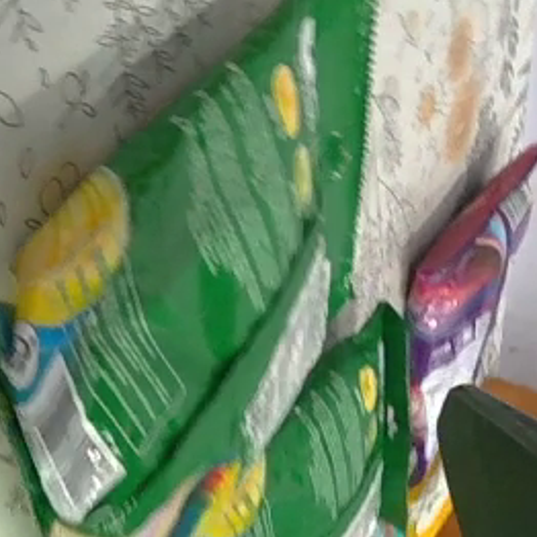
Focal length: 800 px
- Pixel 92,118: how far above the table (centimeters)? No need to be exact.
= 0
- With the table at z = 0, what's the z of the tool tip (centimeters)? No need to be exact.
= 5
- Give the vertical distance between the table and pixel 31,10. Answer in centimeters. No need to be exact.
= 0
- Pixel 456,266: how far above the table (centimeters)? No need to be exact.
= 2
